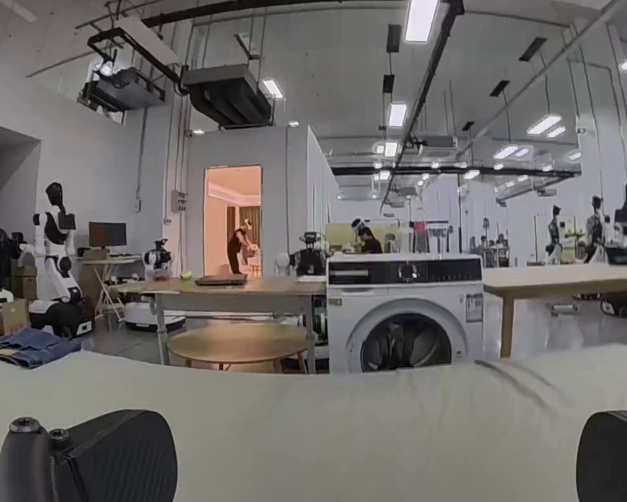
### Between the spot at [264, 203] and the spot at [102, 153], which is at greater depth?
spot at [264, 203]

### Between the spot at [384, 266] and the spot at [209, 235], which is at greater depth?
spot at [209, 235]

### Between the spot at [434, 185] and the spot at [567, 247], which is at greater depth?
spot at [434, 185]

### how far away is the spot at [172, 328] from the camera in this shot
[centimetres] A rough figure will do. Digits only.
369

### Report the point-to-point distance between the spot at [102, 153] and the spot at [384, 266]. [centimetres] A rough figure will do. Digits only.
566

